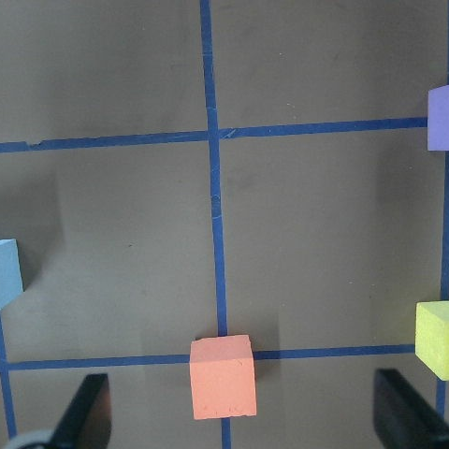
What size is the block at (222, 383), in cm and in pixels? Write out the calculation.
Real span ≈ 7.5 cm
Edge pixels: (219, 338), (225, 416)
Span in the image = √((225 - 219)² + (416 - 338)²) = 78 px
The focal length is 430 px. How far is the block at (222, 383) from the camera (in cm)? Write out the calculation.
Distance = focal length · real span / span in the image = 430 · 7.5 / 78 = 41.3 cm
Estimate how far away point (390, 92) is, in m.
0.425
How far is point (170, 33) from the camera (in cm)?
41.9
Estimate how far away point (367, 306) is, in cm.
46.0
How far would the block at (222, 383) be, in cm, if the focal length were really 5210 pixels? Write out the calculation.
Distance = focal length · real span / span in the image = 5210 · 7.5 / 78 = 501.0 cm
